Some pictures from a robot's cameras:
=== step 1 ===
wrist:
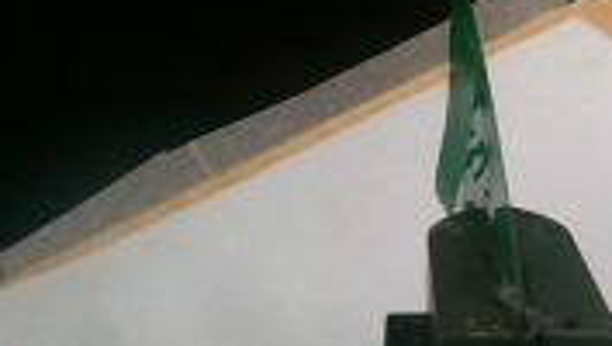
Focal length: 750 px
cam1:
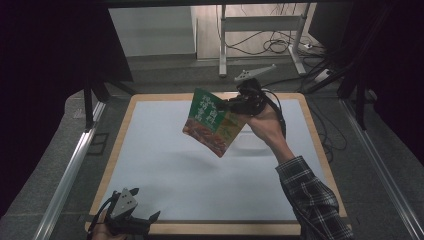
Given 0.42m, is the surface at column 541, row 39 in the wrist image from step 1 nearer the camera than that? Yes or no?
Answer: no
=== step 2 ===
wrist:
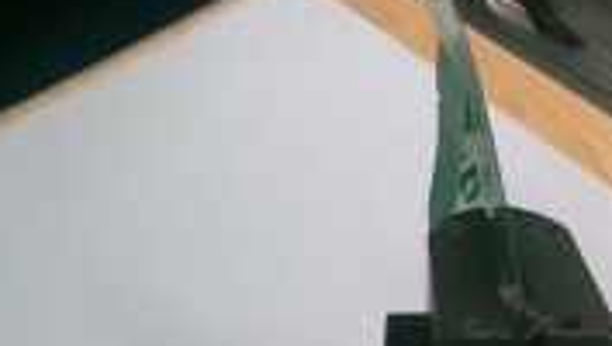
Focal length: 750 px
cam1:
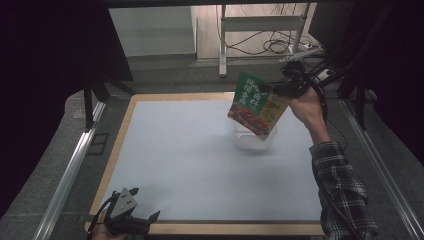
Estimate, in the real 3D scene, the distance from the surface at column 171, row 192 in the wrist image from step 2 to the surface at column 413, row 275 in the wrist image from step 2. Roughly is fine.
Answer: About 0.18m, straight-line.
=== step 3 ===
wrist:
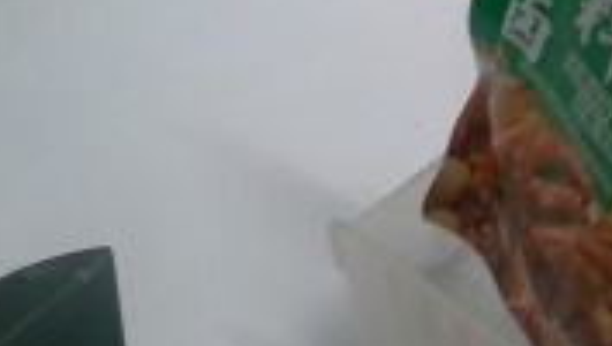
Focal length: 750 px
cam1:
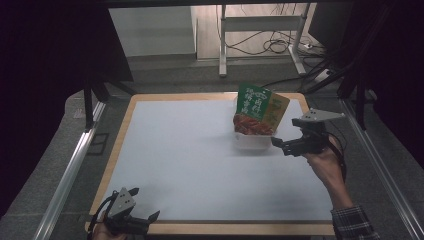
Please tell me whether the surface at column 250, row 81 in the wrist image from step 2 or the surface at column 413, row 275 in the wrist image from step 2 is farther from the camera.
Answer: The more distant is the surface at column 250, row 81 in the wrist image from step 2.
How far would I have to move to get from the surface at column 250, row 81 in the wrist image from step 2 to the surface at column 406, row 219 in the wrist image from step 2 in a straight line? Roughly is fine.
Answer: They're about 0.18m apart.
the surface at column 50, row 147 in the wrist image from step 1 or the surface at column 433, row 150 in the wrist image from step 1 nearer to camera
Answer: The surface at column 433, row 150 in the wrist image from step 1 is in front.
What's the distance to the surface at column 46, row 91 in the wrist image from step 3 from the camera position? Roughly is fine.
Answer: The depth is 0.47m.
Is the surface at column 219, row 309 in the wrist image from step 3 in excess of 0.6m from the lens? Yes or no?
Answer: no
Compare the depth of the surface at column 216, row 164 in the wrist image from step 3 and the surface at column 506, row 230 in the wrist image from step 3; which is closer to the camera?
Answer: The surface at column 506, row 230 in the wrist image from step 3, by the look of it.
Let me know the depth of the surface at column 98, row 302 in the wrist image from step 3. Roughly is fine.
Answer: Depth: 0.08m.
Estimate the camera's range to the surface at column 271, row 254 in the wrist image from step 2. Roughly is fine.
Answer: Approximately 0.45m.
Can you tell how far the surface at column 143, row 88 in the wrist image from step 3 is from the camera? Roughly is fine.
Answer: I'd say 0.46m.
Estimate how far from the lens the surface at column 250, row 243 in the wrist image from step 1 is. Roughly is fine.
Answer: The camera is 0.49m from the surface at column 250, row 243 in the wrist image from step 1.
